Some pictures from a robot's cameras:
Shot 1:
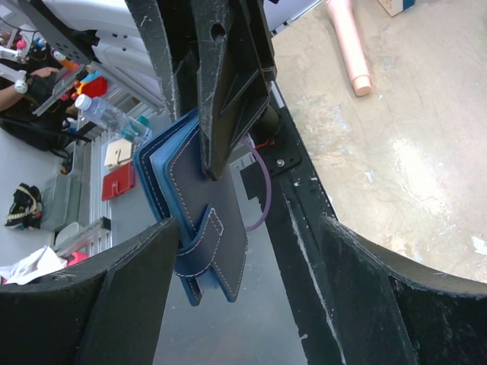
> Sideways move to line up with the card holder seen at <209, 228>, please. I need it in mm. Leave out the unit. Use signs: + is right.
-20
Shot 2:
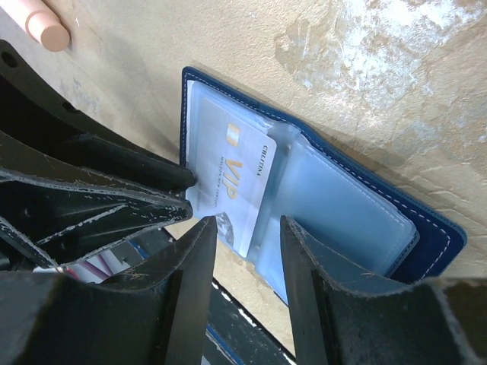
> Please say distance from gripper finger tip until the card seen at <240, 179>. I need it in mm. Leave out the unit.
26
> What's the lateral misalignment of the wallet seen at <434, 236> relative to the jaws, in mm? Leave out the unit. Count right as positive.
+69
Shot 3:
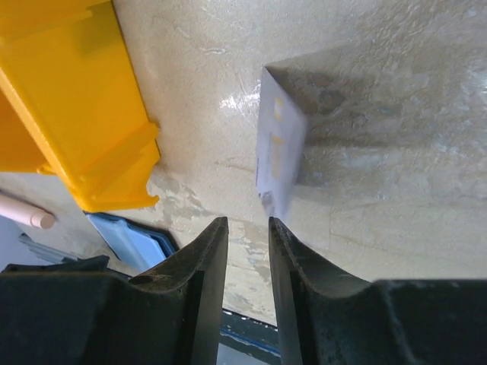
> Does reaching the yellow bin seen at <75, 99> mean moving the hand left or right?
left
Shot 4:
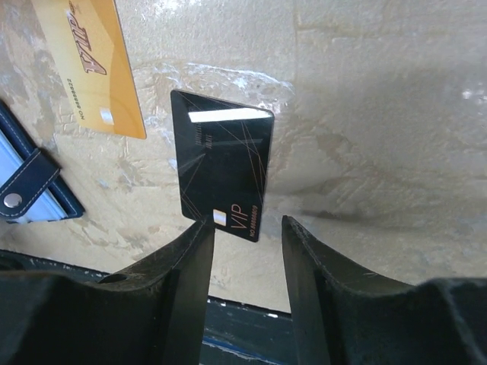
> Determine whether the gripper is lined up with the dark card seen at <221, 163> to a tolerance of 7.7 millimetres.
no
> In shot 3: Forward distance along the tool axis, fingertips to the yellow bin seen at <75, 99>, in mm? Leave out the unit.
56
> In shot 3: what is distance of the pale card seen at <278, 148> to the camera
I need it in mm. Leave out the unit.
178
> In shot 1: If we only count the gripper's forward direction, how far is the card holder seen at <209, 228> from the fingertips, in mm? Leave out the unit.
6
